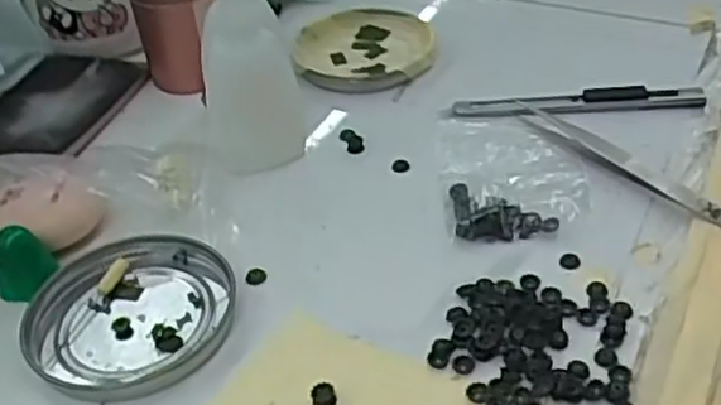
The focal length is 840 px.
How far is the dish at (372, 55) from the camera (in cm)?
48.5
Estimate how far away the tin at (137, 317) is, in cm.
33.3
